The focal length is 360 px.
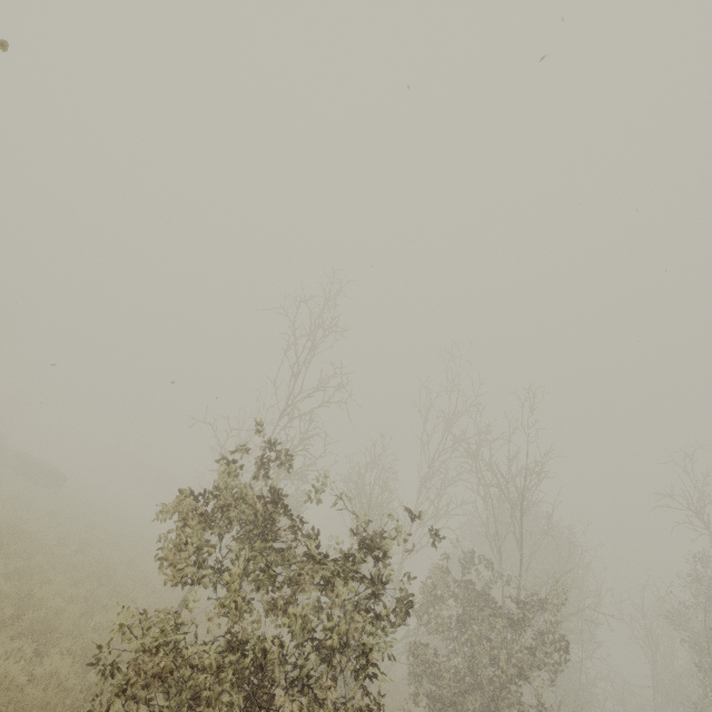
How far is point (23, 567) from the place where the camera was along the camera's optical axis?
29.9ft

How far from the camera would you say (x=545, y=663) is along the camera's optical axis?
30.5 feet

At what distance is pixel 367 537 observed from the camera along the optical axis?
5828 millimetres

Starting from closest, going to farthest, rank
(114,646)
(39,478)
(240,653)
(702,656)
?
(240,653) → (114,646) → (702,656) → (39,478)

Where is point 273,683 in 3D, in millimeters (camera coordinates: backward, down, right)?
(-4590, 4224, -1069)

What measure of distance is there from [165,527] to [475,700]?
33778 millimetres

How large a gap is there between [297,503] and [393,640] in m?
15.7

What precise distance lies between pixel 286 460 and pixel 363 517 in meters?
1.77

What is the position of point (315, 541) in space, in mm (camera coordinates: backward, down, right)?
(-5484, 2854, -626)

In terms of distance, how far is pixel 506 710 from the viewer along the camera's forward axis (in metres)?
8.83

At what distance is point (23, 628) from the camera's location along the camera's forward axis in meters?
6.82

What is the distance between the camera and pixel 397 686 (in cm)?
1647

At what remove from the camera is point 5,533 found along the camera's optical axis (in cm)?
1095

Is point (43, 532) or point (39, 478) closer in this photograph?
point (43, 532)

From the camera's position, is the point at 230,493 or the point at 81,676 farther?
the point at 81,676

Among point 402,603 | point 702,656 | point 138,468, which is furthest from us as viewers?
point 138,468

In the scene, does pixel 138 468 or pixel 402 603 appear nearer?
pixel 402 603

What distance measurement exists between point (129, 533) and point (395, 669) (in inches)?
704

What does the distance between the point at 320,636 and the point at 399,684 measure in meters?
8.85
